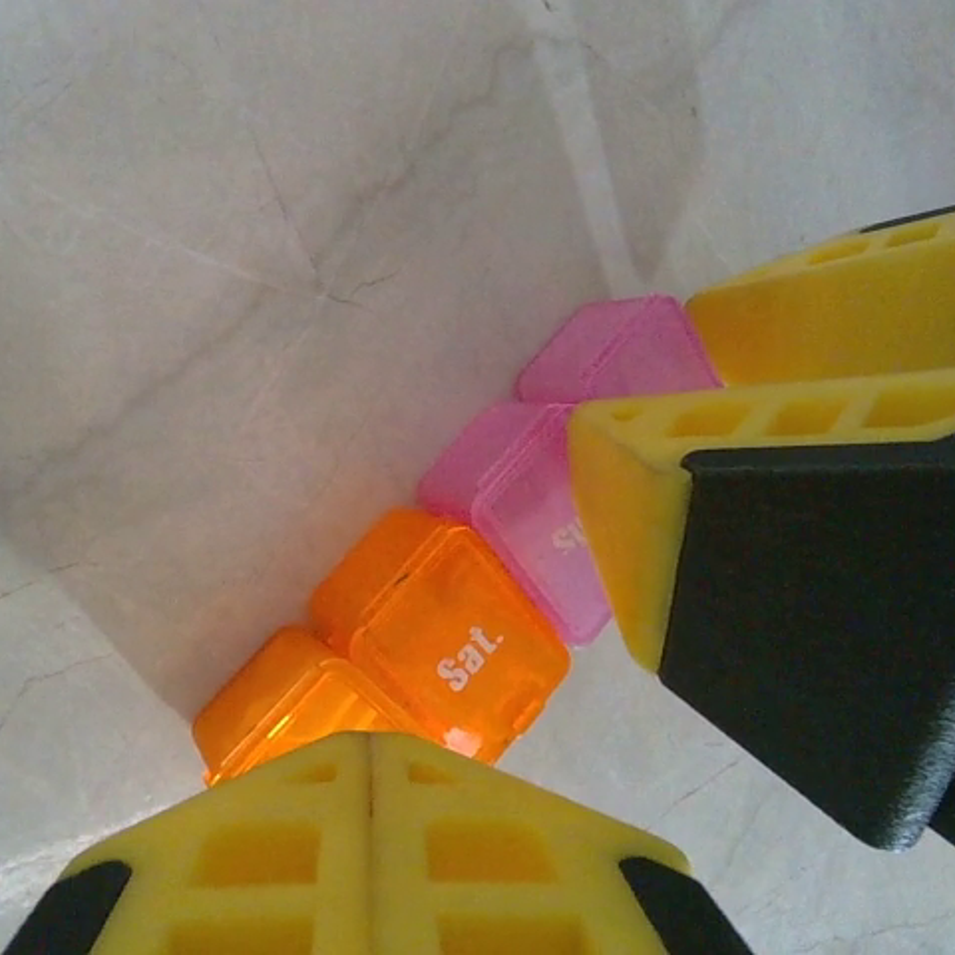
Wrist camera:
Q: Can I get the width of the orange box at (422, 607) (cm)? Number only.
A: 2.7
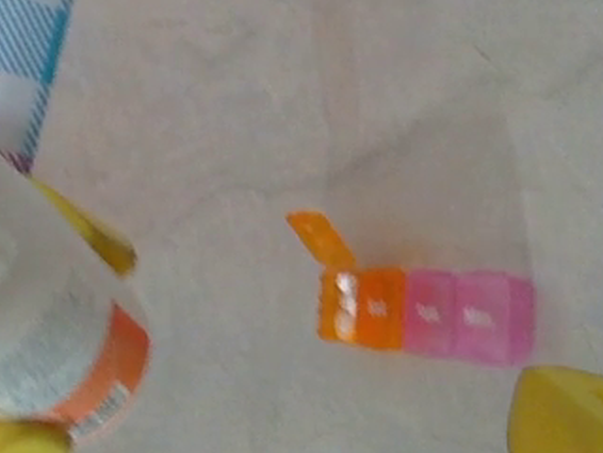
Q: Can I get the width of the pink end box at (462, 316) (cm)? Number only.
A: 3.8
